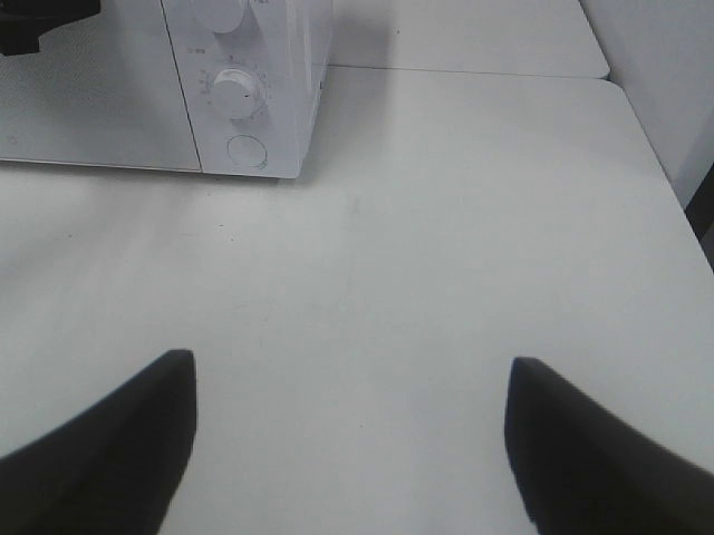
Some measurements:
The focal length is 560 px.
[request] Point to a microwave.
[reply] <291, 67>
